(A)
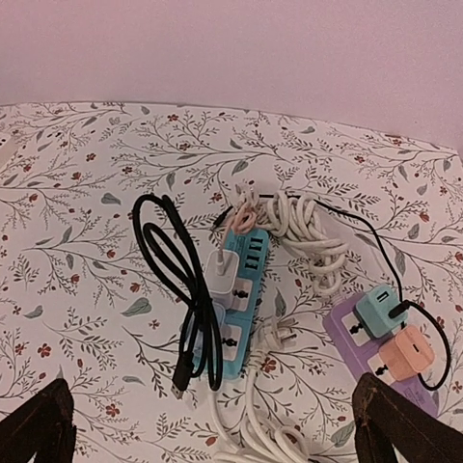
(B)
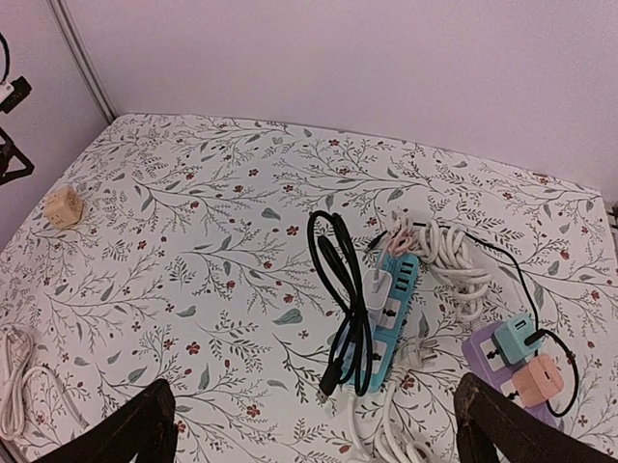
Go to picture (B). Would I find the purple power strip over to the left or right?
right
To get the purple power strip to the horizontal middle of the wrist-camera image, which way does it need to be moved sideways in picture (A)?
left
